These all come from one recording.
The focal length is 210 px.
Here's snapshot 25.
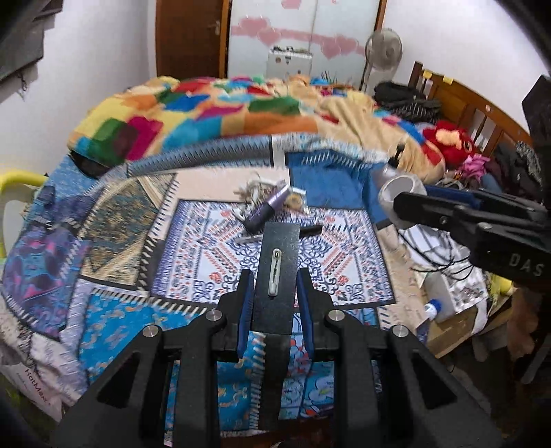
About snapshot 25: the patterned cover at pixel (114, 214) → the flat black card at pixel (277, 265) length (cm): 34.1
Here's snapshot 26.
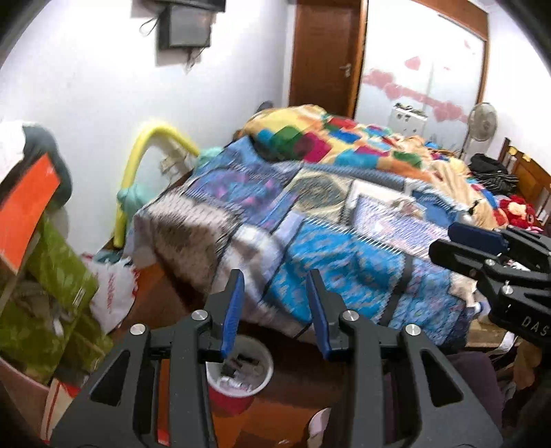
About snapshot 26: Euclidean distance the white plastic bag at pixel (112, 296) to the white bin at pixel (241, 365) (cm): 56.1
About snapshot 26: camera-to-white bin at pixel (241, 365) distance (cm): 58.2
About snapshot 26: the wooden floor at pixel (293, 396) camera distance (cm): 52.7
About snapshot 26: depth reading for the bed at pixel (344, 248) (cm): 42.2
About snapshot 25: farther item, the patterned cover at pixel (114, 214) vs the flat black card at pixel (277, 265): patterned cover
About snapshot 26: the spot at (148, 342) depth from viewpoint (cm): 6.0
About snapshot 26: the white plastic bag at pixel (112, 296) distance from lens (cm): 60.9
